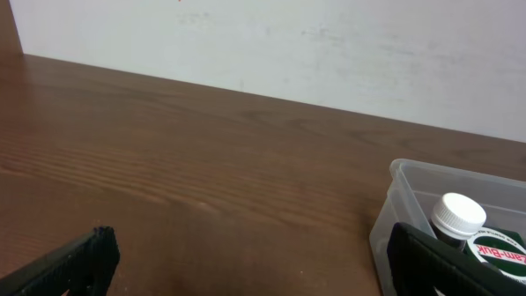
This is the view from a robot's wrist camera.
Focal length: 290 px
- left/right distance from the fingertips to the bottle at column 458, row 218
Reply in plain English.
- The side-to-side move that centers the gripper on the bottle at column 458, row 218 is 149 mm right.
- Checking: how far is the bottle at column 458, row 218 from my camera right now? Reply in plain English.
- The bottle at column 458, row 218 sits 198 mm from the camera.
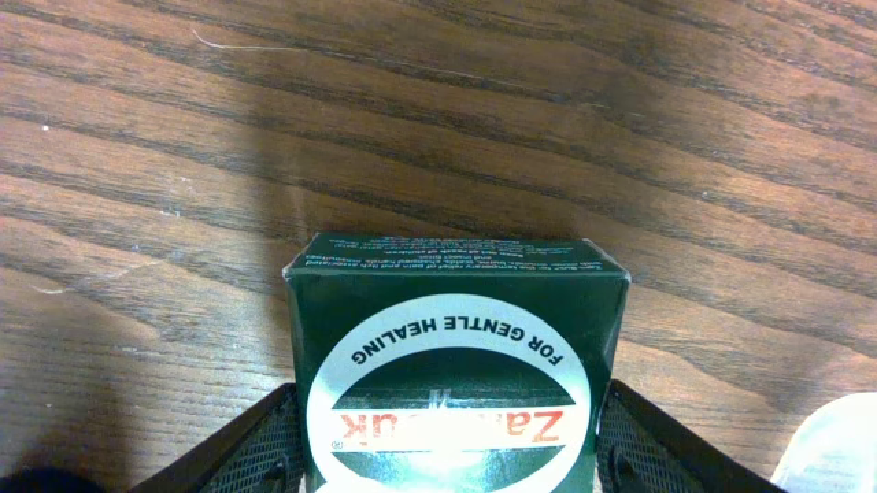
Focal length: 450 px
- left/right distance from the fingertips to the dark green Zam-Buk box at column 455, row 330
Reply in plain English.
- The side-to-side move that centers the gripper on the dark green Zam-Buk box at column 455, row 330 is 3 mm right.
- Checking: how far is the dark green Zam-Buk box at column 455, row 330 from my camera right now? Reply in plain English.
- The dark green Zam-Buk box at column 455, row 330 sits 80 mm from the camera.
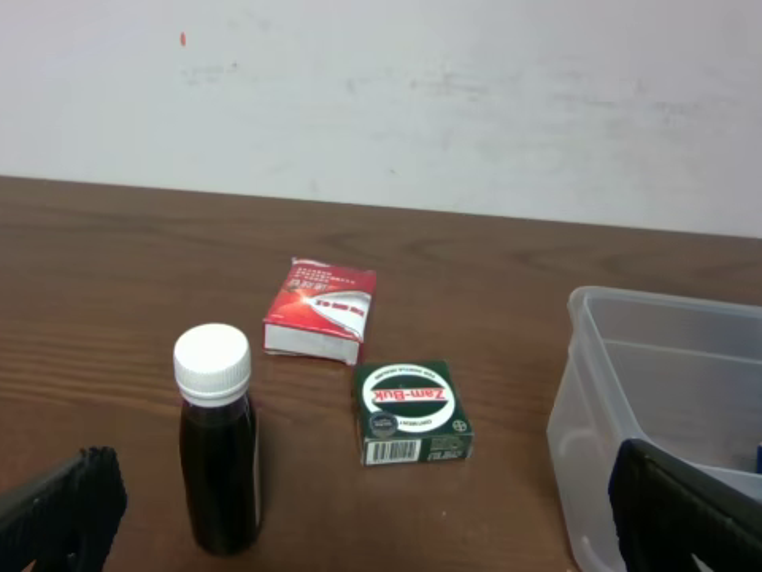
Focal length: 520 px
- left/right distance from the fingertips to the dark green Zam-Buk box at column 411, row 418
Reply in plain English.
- The side-to-side move that centers the gripper on the dark green Zam-Buk box at column 411, row 418 is 33 mm right.
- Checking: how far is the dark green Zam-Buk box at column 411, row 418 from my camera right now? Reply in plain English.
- The dark green Zam-Buk box at column 411, row 418 sits 295 mm from the camera.
